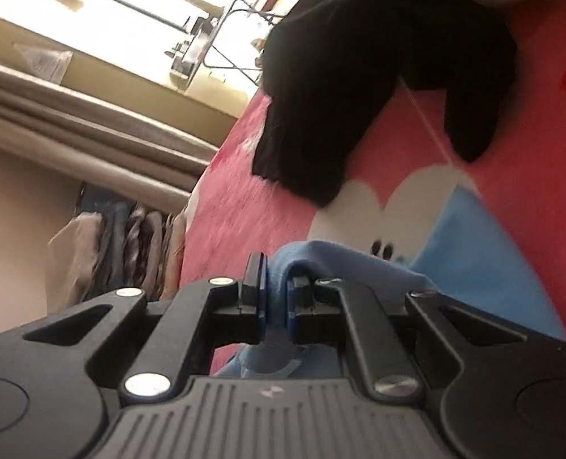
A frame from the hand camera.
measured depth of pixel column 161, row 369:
64 mm
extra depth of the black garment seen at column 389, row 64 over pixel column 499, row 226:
80 mm
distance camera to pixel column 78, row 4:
1974 mm
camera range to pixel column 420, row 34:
203 mm
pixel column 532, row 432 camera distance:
48 mm
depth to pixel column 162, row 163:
1724 mm
